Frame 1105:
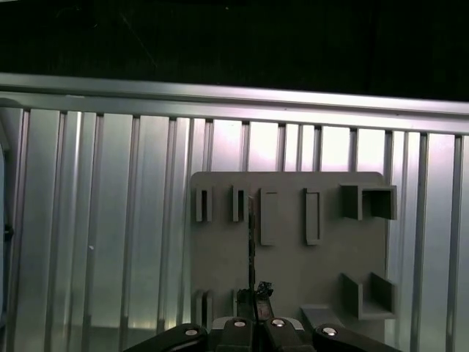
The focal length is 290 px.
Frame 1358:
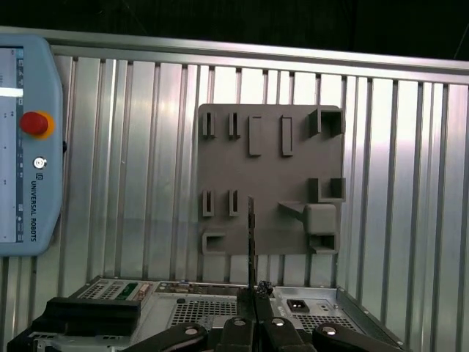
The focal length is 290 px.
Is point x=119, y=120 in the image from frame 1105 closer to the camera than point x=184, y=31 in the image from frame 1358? Yes.
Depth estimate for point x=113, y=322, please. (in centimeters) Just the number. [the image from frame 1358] 27.1
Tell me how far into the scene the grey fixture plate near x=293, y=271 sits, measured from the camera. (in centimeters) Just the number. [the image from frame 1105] 30.7
